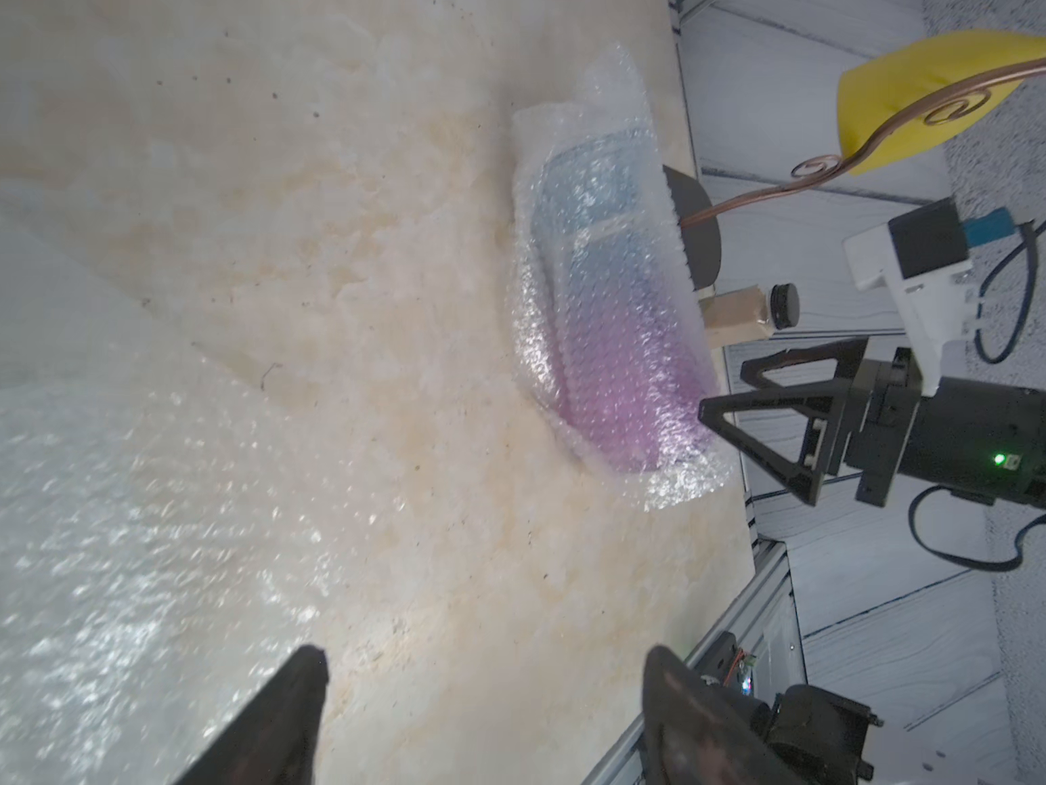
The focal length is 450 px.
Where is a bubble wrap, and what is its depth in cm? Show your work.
Location: (611, 346)
Edge pixels: (551, 104), (651, 506)
Apparent size = √((651 − 551)² + (506 − 104)²) = 414 px
Actual size ≈ 27.4 cm
Distance from the camera = focal length × actual size / apparent size = 450 × 27.4 / 414 = 29.8 cm
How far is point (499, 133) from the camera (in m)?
0.367
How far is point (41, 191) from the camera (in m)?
0.190
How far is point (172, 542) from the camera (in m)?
0.209
